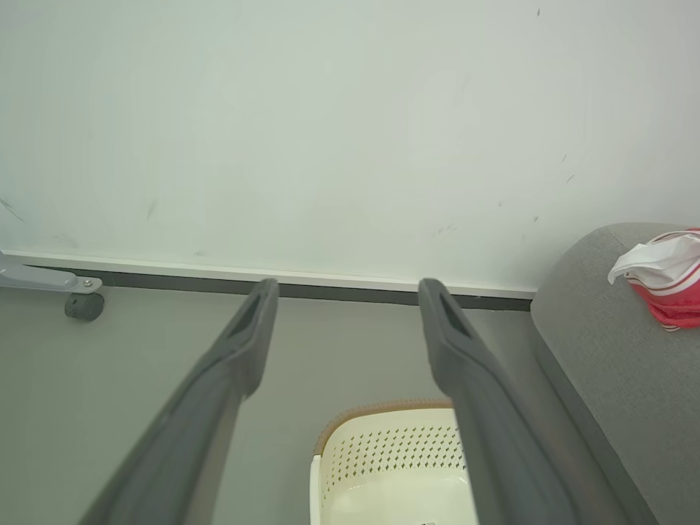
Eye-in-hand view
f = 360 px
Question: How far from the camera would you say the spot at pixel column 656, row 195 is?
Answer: 71.0 centimeters.

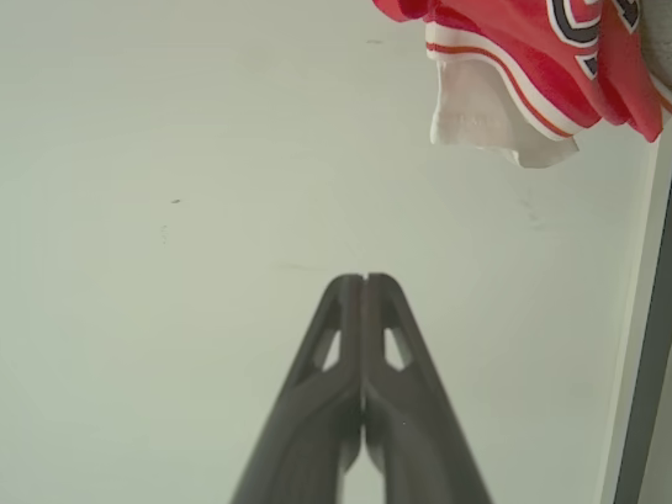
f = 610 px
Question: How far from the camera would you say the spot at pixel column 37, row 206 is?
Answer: 64.2 centimeters.

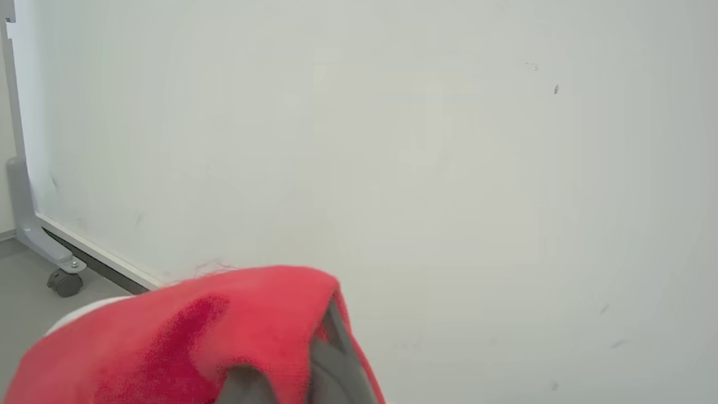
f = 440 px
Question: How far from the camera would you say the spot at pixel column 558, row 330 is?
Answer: 52.8 centimeters.

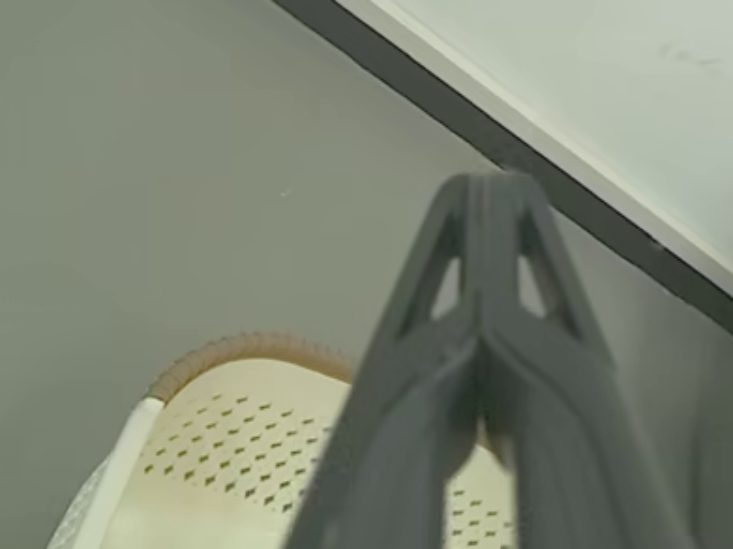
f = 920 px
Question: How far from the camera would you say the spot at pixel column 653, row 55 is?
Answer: 68.0 centimeters.

